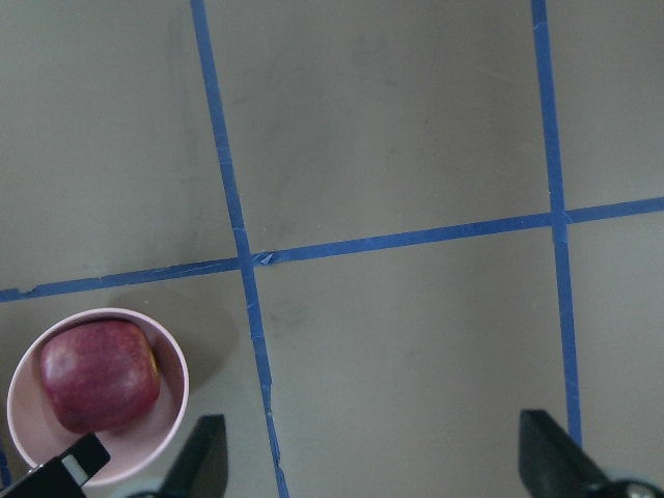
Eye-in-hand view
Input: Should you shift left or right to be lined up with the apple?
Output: left
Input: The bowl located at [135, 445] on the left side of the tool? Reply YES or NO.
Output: YES
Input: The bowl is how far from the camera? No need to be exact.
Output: 14 in
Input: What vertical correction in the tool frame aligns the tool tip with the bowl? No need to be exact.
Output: down: 4 in
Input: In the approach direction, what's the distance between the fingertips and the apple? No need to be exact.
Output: 7 in
